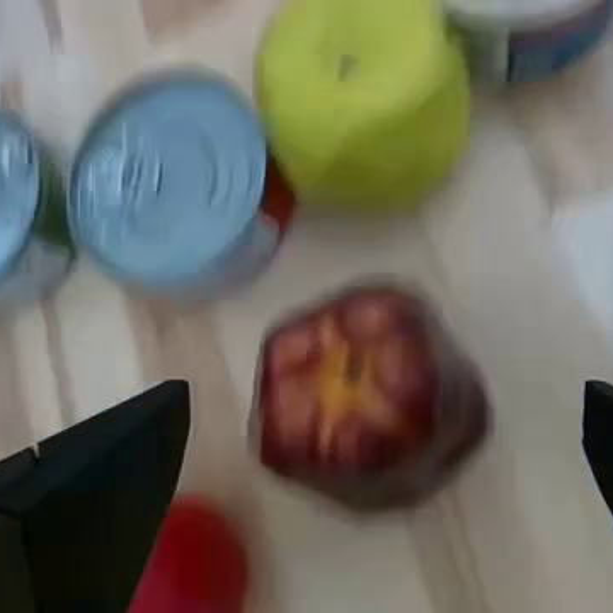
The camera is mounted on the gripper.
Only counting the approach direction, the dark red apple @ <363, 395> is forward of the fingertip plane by 0.020 meters.
